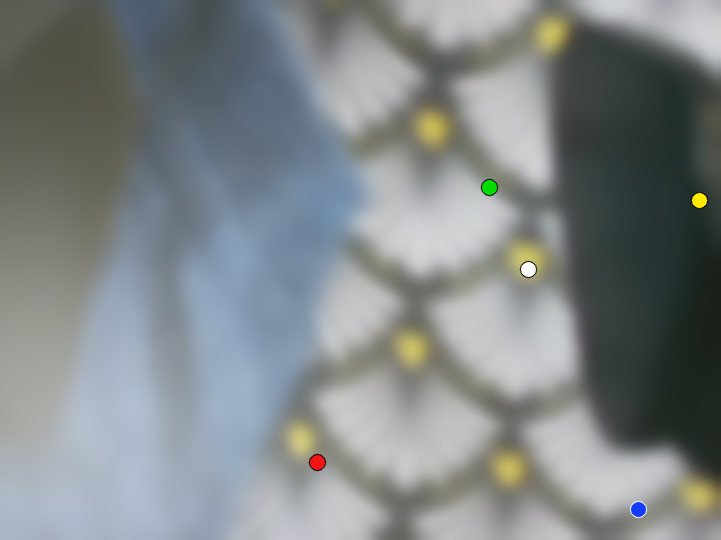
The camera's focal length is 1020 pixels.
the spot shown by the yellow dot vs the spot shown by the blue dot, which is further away the spot shown by the blue dot
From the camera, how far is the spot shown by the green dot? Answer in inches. 6.9 in
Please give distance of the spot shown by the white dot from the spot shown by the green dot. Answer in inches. 0.7 in
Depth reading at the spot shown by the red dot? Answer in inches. 7.3 in
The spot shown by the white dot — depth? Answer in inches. 7.2 in
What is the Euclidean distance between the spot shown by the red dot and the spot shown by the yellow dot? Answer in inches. 4.6 in
